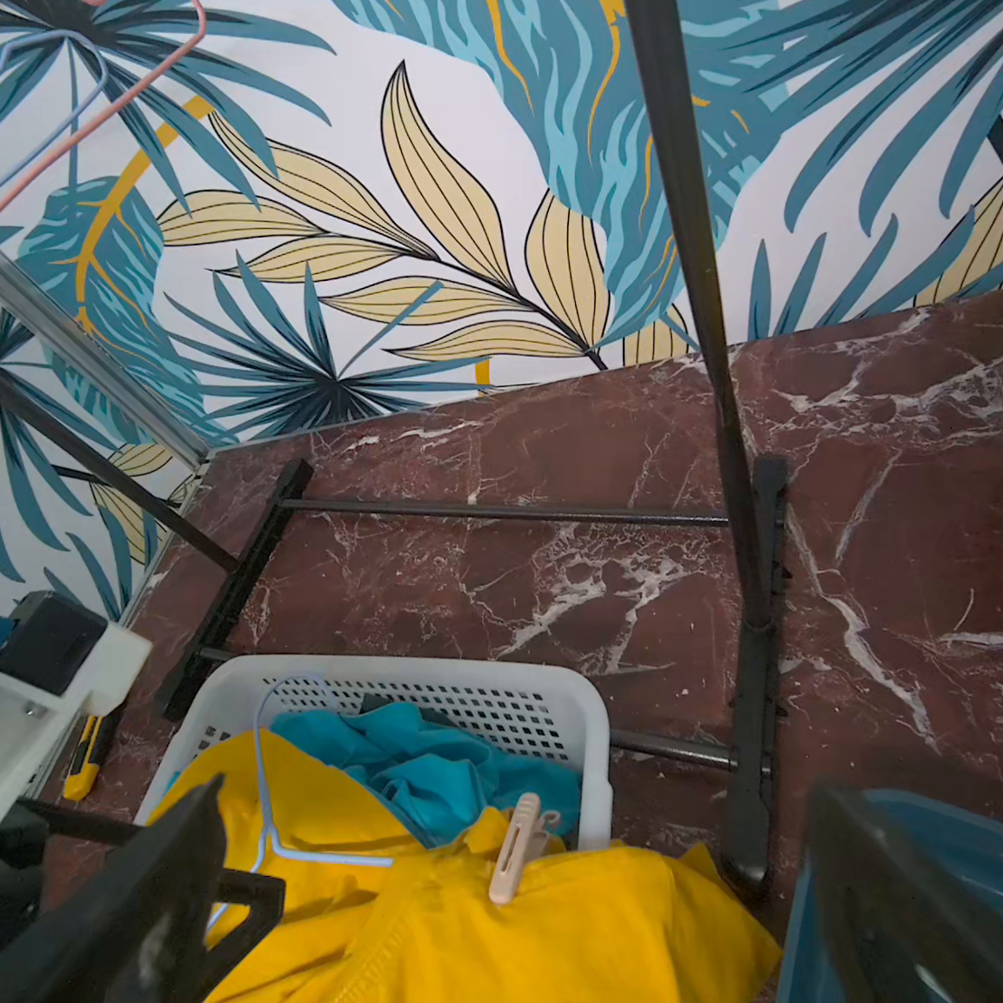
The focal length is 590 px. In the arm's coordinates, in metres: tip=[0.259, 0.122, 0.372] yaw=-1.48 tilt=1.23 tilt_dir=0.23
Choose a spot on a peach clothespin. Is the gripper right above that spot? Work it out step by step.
Peach clothespin: at (514, 845)
Where the gripper would land: (710, 978)
Gap right in the image ≈ -0.088 m
Gap up in the image ≈ 0.051 m
Image right, in the arm's axes = (cos(yaw), sin(yaw)) = (cos(-1.48), sin(-1.48)) = (0.091, -0.996)
Image up, in the arm's axes = (-sin(yaw), cos(yaw)) = (0.996, 0.091)
Move = gap right × image right + gap up × image up = -0.088 × (0.091, -0.996) + 0.051 × (0.996, 0.091) = (0.043, 0.092) m
Target = tip + move = (0.259, 0.122) + (0.043, 0.092) = (0.302, 0.214) m
Distance to move = √(0.043² + 0.092²) = 0.102 m
Lined up (within 0.02 m)? 0.102 ≥ 0.02, so no
